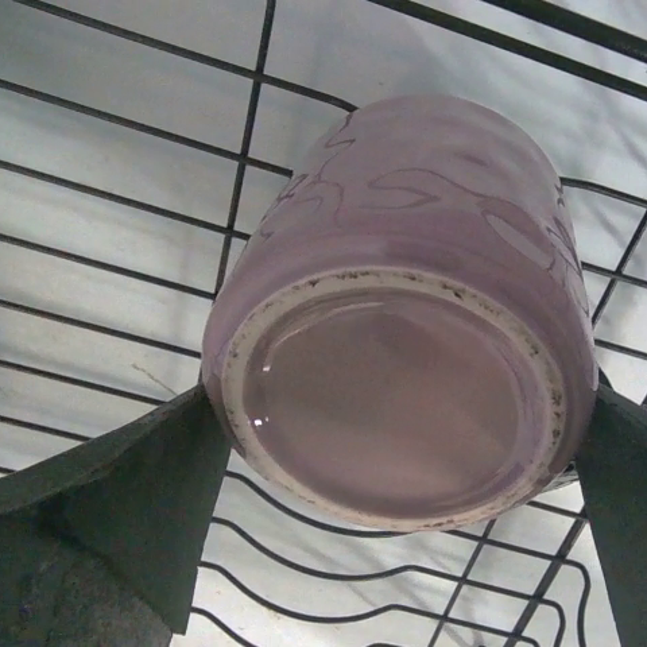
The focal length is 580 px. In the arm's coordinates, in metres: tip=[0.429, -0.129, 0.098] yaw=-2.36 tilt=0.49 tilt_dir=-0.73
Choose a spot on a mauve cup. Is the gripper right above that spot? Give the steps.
Mauve cup: at (399, 370)
Spot straight below the gripper: (400, 389)
Gap right in the image: about 0.001 m
Gap up in the image: about 0.022 m
Image right, in the arm's axes = (cos(yaw), sin(yaw)) = (cos(-2.36), sin(-2.36)) = (-0.710, -0.704)
Image up, in the arm's axes = (-sin(yaw), cos(yaw)) = (0.704, -0.710)
Move = gap right * image right + gap up * image up = 0.001 * (-0.710, -0.704) + 0.022 * (0.704, -0.710) = (0.015, -0.016) m
Goal = tip + move = (0.429, -0.129) + (0.015, -0.016) = (0.444, -0.145) m
Distance to move = sqrt(0.015^2 + (-0.016)^2) = 0.022 m
Lined up (within 0.02 m)? 0.022 >= 0.02, so no
